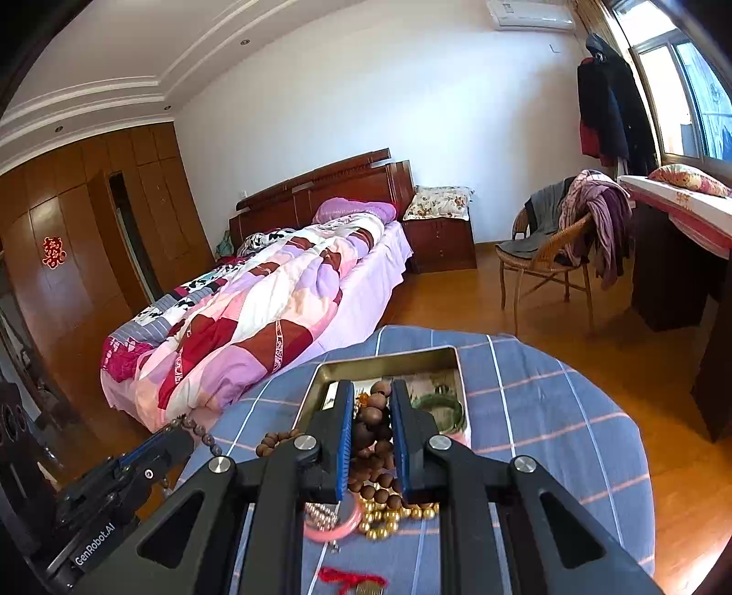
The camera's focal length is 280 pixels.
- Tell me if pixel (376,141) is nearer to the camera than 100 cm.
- no
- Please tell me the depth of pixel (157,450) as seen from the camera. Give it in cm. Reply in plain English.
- Measured from the camera, pixel (157,450) is 10.8 cm away.
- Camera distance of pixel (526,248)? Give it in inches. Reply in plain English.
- The distance from the camera to pixel (526,248) is 44.7 in.
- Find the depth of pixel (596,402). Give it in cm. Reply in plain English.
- The estimated depth of pixel (596,402) from the camera is 23.5 cm.
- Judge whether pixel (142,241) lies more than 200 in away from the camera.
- no
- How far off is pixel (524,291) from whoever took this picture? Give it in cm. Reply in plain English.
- Pixel (524,291) has a depth from the camera of 156.7 cm.
